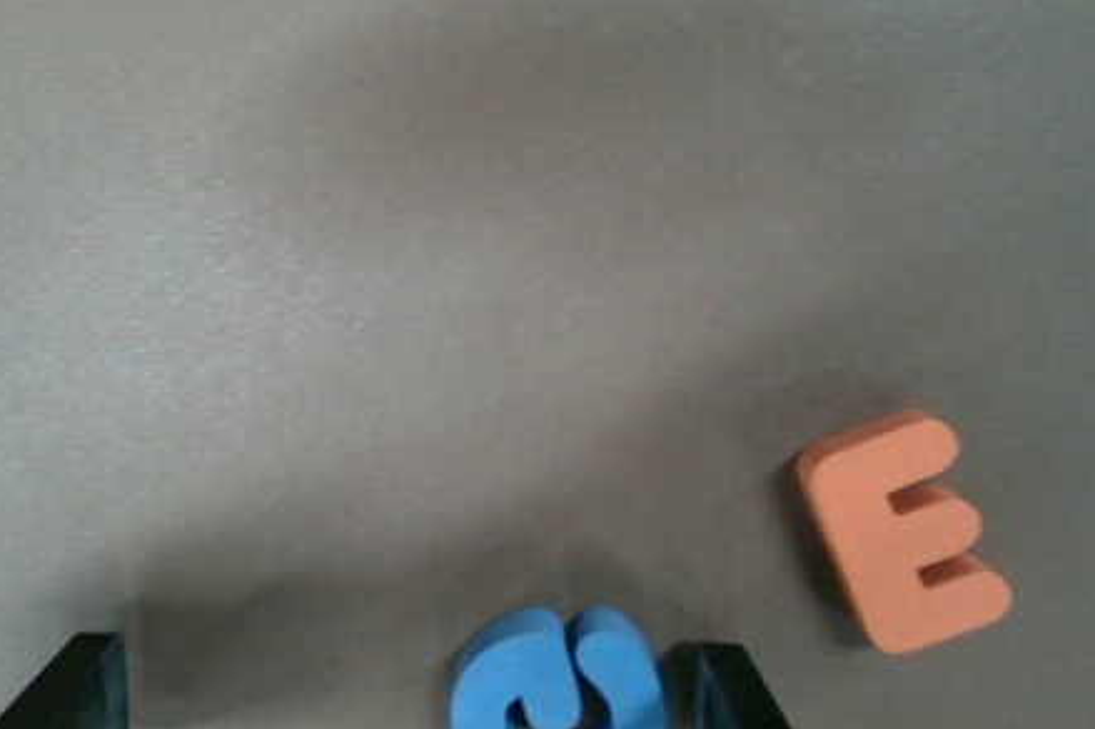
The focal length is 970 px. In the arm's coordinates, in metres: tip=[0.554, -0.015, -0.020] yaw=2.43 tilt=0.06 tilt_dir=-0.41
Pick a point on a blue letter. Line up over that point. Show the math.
Blue letter: at (559, 712)
Spot straight below the gripper: (411, 688)
Offset right in the image ≈ 0.025 m
Offset up in the image ≈ 0.007 m, ignoring height (the point only appears below the landing spot because of the viewpoint)
Image right, in the arm's axes = (cos(yaw), sin(yaw)) = (cos(2.43), sin(2.43)) = (-0.757, 0.653)
Image up, in the arm's axes = (-sin(yaw), cos(yaw)) = (-0.653, -0.757)
Move = offset right * image right + offset up * image up = 0.025 * (-0.757, 0.653) + 0.007 * (-0.653, -0.757) = (-0.023, 0.011) m
Target = tip + move = (0.554, -0.015) + (-0.023, 0.011) = (0.531, -0.004) m
Length of the move = sqrt((-0.023)^2 + 0.011^2) = 0.025 m
Lined up before the move (within 0.02 m)? 0.025 >= 0.02, so no
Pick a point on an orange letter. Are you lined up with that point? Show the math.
Orange letter: at (904, 533)
Spot straight below the gripper: (411, 688)
Offset right in the image ≈ 0.073 m
Offset up in the image ≈ 0.034 m
Image right, in the arm's axes = (cos(yaw), sin(yaw)) = (cos(2.43), sin(2.43)) = (-0.757, 0.653)
Image up, in the arm's axes = (-sin(yaw), cos(yaw)) = (-0.653, -0.757)
Move = offset right * image right + offset up * image up = 0.073 * (-0.757, 0.653) + 0.034 * (-0.653, -0.757) = (-0.077, 0.022) m
Target = tip + move = (0.554, -0.015) + (-0.077, 0.022) = (0.477, 0.007) m
Length of the move = sqrt((-0.077)^2 + 0.022^2) = 0.080 m
Lined up (within 0.02 m)? 0.080 >= 0.02, so no
